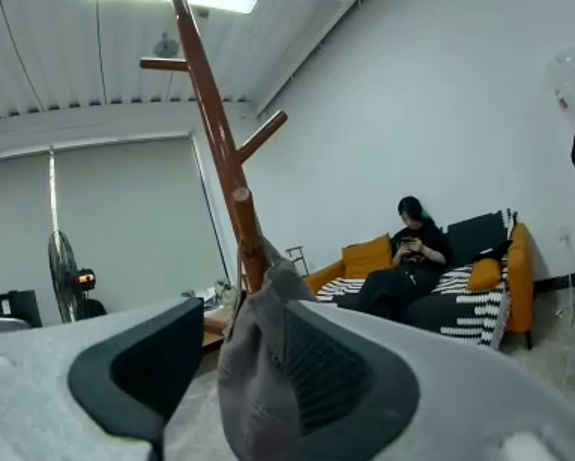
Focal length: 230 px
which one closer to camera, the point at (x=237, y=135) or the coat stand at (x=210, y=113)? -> The coat stand at (x=210, y=113).
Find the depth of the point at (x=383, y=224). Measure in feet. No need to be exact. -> 7 feet.
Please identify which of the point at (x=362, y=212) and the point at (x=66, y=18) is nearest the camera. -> The point at (x=66, y=18).
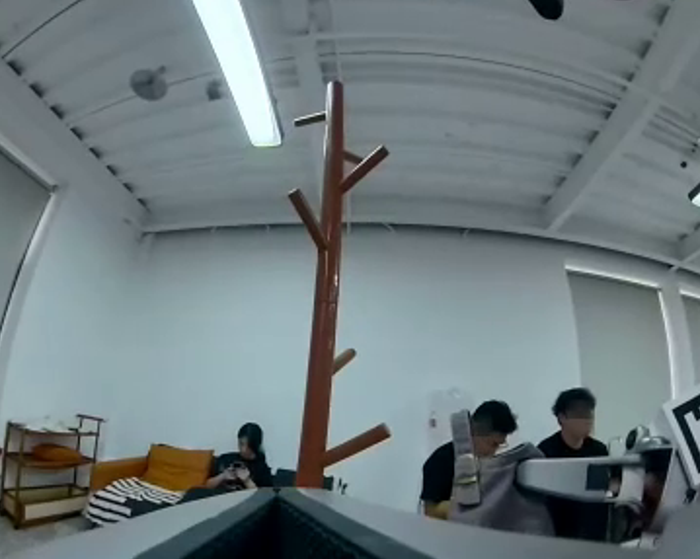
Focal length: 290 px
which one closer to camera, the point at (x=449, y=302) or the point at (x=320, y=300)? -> The point at (x=320, y=300).
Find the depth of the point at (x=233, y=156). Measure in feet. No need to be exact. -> 7 feet.
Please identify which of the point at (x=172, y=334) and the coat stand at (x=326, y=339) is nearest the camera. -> The coat stand at (x=326, y=339).
